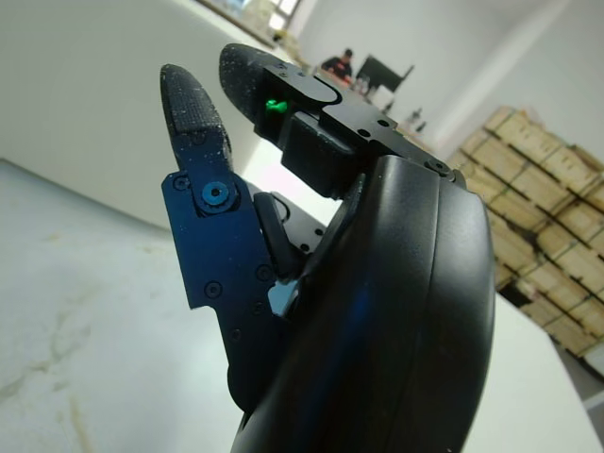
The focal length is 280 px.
What's the length of the vector from the surface at (207,430) to the surface at (143,79), in millimeters? -> Somewhere around 213 millimetres.
What's the length of the vector from the surface at (563,413) to the surface at (91,301), in millimeters? -> Somewhere around 545 millimetres.
What's the length of the vector from the surface at (118,90) to the surface at (239,367), in millimeters? -> Somewhere around 197 millimetres.
